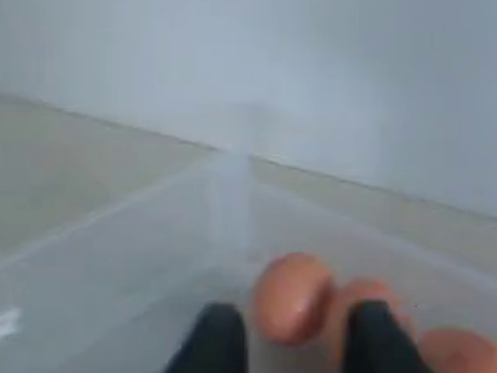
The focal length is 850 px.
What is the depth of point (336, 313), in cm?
43.6
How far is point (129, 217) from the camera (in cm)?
48.3
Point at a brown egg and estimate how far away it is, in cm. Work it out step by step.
Location: (293, 290)
Edge pixels: (277, 343), (302, 254)
Apparent span = √((302 - 277)² + (343 - 254)²) = 92 px
Real span ≈ 4.8 cm
Distance = focal length · real span / apparent span = 850 · 4.8 / 92 = 44.3 cm
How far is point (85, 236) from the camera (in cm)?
46.5
